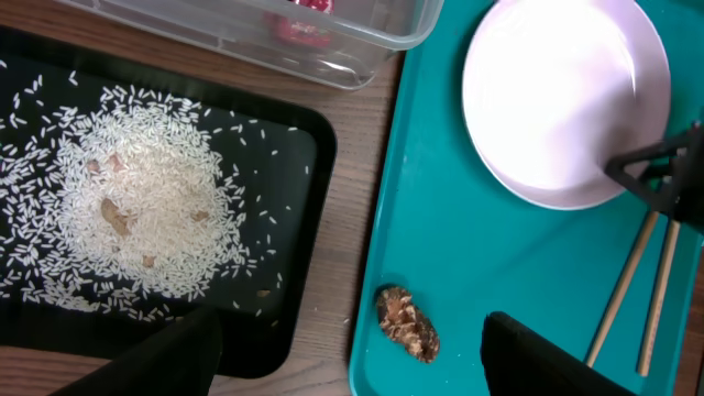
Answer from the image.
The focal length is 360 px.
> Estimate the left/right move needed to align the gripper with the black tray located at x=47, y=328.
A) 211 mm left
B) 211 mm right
A)
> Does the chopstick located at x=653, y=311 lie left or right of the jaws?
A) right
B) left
A)
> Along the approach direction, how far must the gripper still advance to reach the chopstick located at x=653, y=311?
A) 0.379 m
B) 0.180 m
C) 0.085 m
B)
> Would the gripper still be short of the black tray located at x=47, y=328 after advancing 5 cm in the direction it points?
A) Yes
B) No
A)
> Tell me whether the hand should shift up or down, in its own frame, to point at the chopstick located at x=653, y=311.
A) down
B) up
A)
